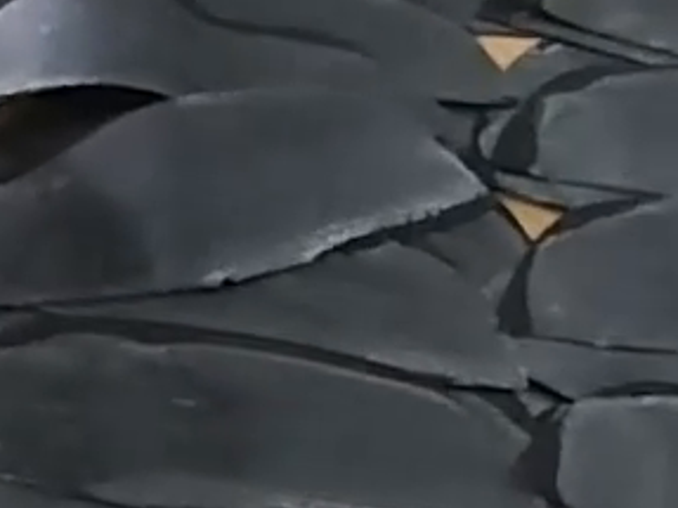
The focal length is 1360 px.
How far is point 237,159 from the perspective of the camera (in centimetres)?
34.6

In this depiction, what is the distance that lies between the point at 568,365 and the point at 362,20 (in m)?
0.12

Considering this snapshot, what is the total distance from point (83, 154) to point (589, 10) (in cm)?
16.1

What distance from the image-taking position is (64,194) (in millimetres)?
333

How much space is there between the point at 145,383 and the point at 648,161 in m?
0.15

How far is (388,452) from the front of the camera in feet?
1.05

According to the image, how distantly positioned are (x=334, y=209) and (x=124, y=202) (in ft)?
0.18

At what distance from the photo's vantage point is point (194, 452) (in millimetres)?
312

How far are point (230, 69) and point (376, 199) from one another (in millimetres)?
53

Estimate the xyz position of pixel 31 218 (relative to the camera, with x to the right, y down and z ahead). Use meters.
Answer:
(-0.076, -0.009, 0.331)

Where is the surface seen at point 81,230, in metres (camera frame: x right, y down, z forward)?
(-0.064, -0.006, 0.331)

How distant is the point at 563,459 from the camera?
1.064 feet

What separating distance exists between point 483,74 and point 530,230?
0.177 ft

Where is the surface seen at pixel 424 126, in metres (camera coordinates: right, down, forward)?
(0.023, -0.035, 0.370)

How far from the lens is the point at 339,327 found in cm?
33.6

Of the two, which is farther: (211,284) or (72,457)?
(211,284)

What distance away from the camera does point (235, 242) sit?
339 mm

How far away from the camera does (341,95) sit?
36.9cm

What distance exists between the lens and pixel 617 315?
1.150 feet
